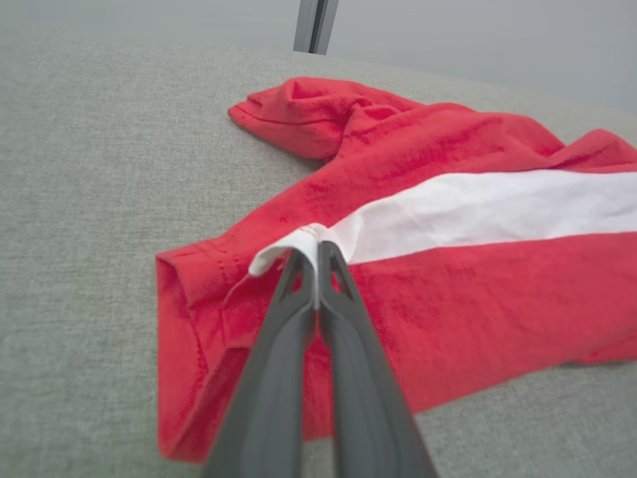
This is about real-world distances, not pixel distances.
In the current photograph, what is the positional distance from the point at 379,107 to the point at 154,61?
0.190m

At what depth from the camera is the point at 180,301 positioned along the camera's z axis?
0.117m

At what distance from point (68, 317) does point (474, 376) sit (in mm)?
136

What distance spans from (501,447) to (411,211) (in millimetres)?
91

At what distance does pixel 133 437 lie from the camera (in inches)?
3.70

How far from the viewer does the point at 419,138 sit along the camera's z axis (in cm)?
13.7

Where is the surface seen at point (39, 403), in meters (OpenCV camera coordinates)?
(-0.081, 0.048, 0.094)

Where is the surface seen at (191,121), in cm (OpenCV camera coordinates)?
(-7.5, -7.0, 19.2)

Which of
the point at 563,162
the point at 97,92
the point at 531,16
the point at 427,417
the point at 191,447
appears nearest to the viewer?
the point at 191,447

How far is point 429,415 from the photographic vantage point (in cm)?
11.6

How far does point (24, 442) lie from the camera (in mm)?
88

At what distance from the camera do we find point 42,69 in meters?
0.206

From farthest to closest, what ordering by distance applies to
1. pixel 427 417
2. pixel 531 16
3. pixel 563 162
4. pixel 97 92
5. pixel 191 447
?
1. pixel 531 16
2. pixel 97 92
3. pixel 563 162
4. pixel 427 417
5. pixel 191 447

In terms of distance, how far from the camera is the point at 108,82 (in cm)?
20.6

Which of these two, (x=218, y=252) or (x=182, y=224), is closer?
(x=218, y=252)

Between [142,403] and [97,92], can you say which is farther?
[97,92]

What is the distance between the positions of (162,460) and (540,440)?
13.0 centimetres

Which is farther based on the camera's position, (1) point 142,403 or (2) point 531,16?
(2) point 531,16

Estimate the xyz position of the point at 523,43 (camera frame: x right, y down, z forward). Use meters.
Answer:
(0.423, -0.403, 0.632)

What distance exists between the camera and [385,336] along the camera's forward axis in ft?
0.357

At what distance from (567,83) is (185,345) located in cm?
95.2

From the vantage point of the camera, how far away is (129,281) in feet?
0.397

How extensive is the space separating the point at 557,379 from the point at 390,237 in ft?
0.315
